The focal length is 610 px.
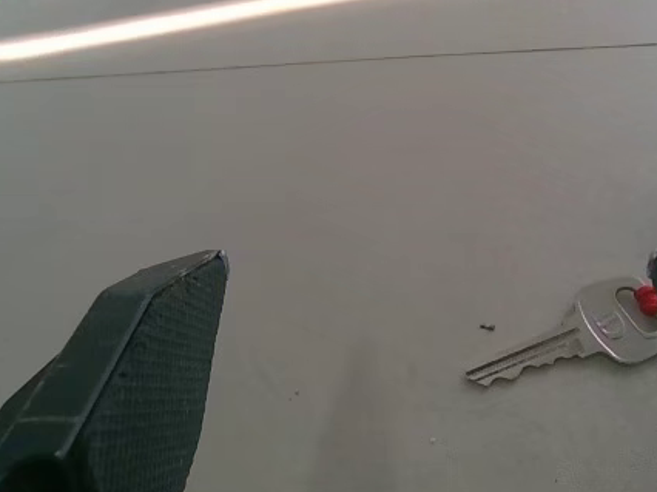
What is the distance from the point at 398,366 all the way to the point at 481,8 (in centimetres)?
18.6

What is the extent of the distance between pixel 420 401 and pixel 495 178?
0.253ft

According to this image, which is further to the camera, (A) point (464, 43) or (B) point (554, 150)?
(A) point (464, 43)

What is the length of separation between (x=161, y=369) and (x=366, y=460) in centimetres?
7.1

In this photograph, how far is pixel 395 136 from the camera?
209mm

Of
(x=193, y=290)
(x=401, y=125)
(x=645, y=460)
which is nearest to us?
(x=193, y=290)

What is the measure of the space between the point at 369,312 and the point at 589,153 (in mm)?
85

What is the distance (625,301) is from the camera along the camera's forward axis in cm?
14.0

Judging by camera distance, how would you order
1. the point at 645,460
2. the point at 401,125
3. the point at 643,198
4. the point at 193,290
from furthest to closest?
1. the point at 401,125
2. the point at 643,198
3. the point at 645,460
4. the point at 193,290

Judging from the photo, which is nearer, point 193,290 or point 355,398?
point 193,290

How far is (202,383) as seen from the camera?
0.090 meters

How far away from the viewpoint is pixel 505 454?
12.5 cm

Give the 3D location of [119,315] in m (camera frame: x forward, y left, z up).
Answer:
(0.073, 0.024, -0.008)

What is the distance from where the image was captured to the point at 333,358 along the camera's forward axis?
0.151 metres

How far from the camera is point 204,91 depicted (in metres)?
0.273

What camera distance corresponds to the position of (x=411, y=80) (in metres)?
0.234

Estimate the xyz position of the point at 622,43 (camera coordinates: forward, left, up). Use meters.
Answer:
(0.216, -0.108, 0.075)

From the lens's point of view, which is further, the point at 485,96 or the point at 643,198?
the point at 485,96

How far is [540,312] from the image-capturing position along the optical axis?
14.5cm

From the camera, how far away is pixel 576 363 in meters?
0.135

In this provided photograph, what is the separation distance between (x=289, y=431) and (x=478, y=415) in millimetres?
42

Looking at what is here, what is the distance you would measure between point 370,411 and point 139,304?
0.258 feet

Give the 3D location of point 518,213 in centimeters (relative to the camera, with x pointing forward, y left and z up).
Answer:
(17.0, -5.4, 0.9)
